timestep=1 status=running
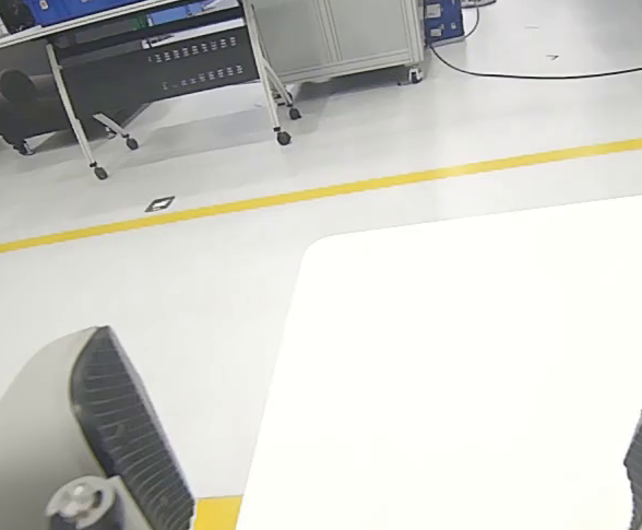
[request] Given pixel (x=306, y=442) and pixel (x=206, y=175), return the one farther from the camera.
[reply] pixel (x=206, y=175)
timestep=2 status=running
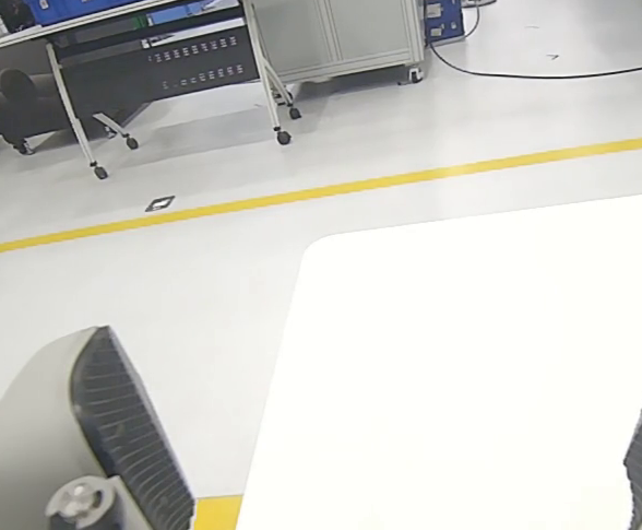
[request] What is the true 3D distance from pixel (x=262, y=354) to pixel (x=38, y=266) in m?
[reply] 1.32 metres
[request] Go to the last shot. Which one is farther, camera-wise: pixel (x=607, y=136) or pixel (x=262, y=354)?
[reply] pixel (x=607, y=136)
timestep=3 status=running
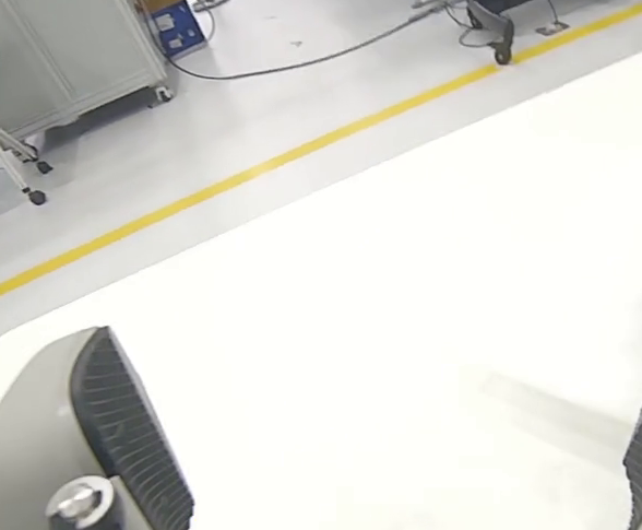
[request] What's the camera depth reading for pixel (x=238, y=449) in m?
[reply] 0.35 metres
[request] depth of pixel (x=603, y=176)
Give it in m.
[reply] 0.42 metres
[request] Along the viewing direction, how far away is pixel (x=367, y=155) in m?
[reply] 1.96 metres
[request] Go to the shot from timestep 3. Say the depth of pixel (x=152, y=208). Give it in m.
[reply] 2.19 metres
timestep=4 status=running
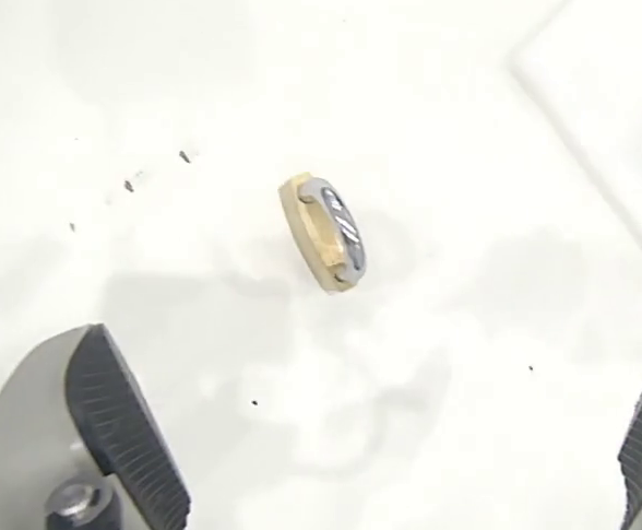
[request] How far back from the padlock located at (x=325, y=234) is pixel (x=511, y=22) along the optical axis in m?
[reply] 0.04 metres
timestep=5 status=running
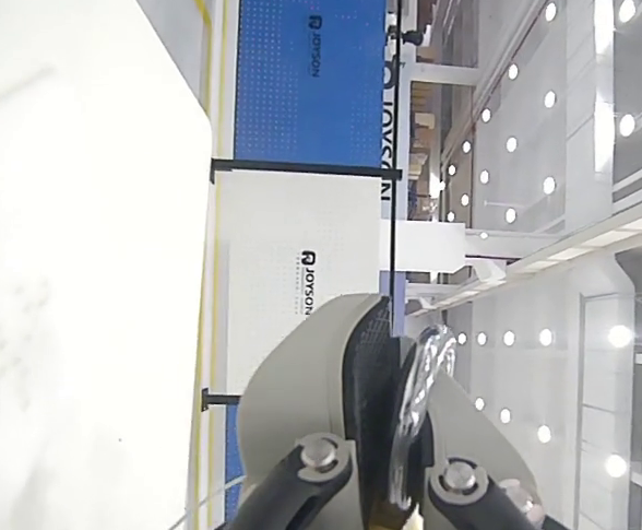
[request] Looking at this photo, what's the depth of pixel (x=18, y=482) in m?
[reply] 0.33 metres
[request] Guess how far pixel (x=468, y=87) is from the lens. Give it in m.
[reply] 10.15 metres
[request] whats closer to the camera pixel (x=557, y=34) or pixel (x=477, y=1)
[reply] pixel (x=557, y=34)
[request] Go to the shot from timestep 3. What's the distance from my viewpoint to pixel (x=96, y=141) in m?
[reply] 2.90 metres
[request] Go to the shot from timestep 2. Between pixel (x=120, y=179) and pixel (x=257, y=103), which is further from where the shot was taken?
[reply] pixel (x=257, y=103)
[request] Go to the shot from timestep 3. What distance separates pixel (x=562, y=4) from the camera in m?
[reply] 2.35 metres
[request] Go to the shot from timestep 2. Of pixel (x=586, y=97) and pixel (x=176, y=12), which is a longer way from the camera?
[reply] pixel (x=176, y=12)
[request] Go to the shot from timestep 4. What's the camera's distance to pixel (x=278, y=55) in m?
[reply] 0.23 metres
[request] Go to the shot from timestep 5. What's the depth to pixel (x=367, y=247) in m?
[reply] 3.21 metres
